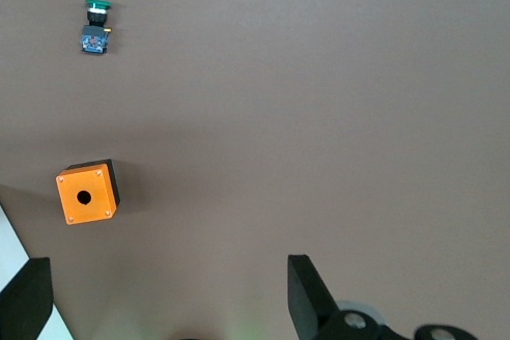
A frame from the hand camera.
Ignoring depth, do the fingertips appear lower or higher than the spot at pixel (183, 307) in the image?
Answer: The fingertips are higher in the image.
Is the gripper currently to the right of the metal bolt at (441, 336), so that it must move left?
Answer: No.
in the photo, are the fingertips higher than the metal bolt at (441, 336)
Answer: Yes.
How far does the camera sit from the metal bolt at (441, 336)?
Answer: I'd estimate 9.4 centimeters.
